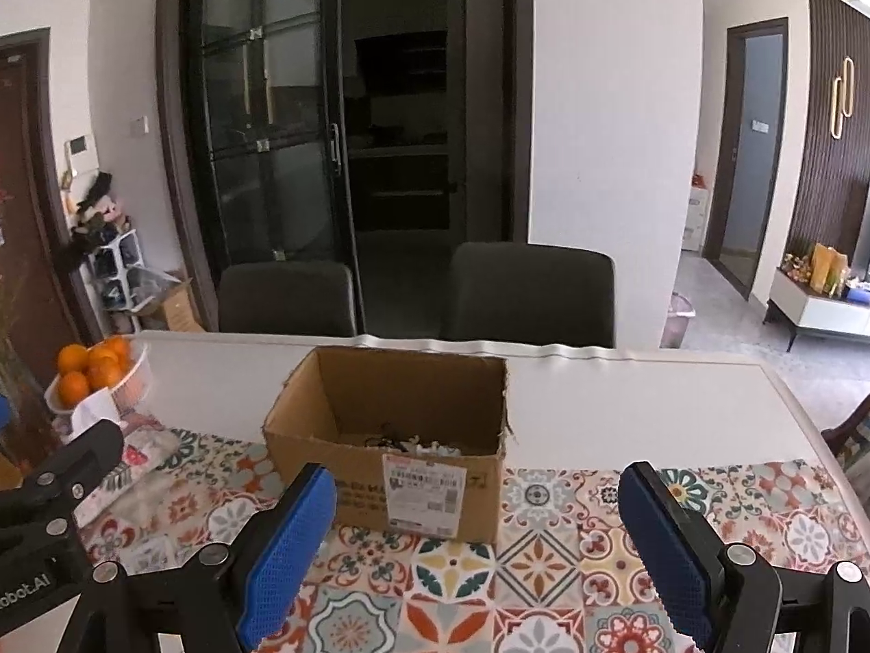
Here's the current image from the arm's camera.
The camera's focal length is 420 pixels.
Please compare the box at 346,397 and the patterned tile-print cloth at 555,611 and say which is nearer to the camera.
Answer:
The patterned tile-print cloth
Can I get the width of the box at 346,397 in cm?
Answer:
20.7 centimetres
